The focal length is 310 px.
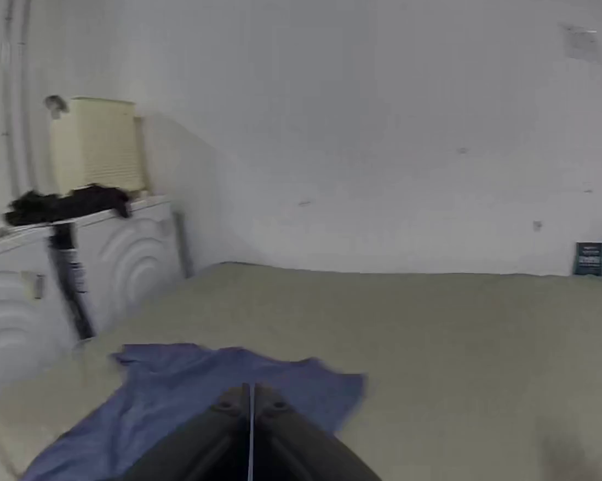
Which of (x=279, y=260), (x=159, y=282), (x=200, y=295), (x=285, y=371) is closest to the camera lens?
(x=285, y=371)

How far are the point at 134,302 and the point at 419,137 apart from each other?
4.120ft

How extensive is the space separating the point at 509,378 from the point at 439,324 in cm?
26.3

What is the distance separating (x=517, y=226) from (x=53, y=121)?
1.998 metres

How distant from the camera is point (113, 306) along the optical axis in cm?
94.0

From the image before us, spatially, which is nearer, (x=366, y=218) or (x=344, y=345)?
(x=344, y=345)

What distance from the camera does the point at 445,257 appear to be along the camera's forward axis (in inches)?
46.22

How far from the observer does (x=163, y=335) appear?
2.453 feet

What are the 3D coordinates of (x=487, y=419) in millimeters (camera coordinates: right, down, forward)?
(333, 297, 419)

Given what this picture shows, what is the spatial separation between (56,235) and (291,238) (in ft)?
3.008

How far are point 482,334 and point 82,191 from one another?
53.64 inches

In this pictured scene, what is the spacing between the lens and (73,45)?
4.422ft

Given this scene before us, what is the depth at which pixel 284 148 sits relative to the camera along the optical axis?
4.116ft

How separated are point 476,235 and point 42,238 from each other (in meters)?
1.505

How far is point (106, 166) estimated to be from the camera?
114.5cm

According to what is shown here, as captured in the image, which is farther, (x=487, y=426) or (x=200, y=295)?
(x=200, y=295)

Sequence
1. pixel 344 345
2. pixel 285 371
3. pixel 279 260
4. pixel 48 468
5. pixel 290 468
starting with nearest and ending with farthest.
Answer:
pixel 290 468
pixel 48 468
pixel 285 371
pixel 344 345
pixel 279 260

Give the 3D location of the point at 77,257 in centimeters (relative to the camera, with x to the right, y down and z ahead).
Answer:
(-70.1, 4.7, 80.8)

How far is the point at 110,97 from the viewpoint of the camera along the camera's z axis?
1401mm

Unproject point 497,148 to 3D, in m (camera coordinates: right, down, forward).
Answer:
(0.764, -0.356, 1.029)

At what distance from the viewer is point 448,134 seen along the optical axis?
3.519ft

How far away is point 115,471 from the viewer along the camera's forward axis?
0.324 meters

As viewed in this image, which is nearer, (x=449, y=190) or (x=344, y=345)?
(x=344, y=345)
